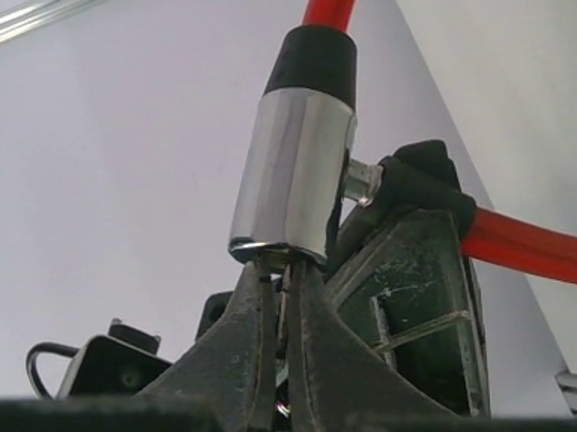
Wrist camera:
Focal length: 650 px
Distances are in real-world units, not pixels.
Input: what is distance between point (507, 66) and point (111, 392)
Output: 416 millimeters
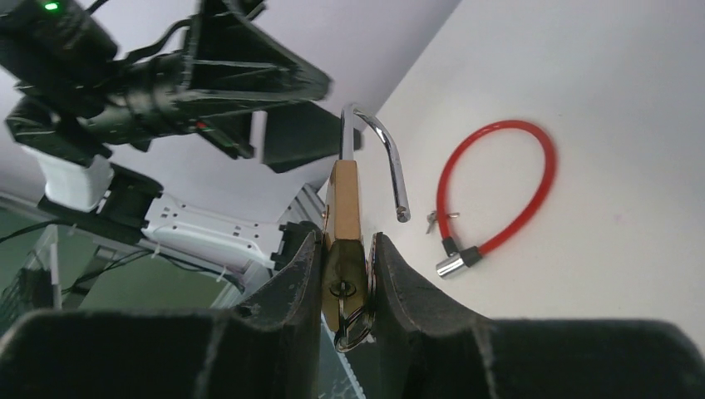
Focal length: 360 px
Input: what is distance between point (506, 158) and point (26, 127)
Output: 529 millimeters
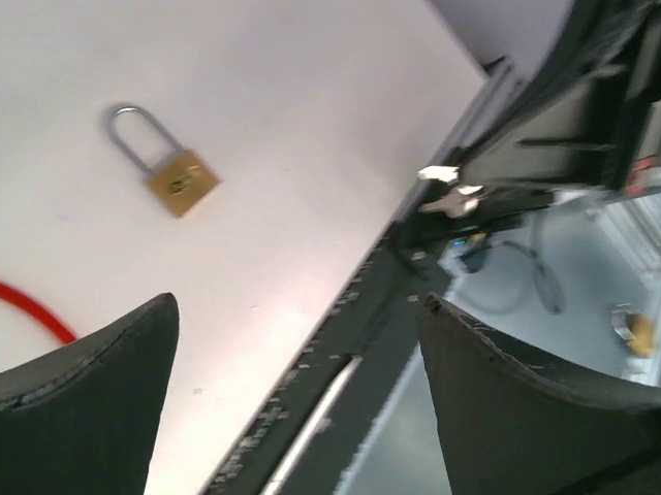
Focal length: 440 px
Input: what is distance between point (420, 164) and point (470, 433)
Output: 532 millimeters
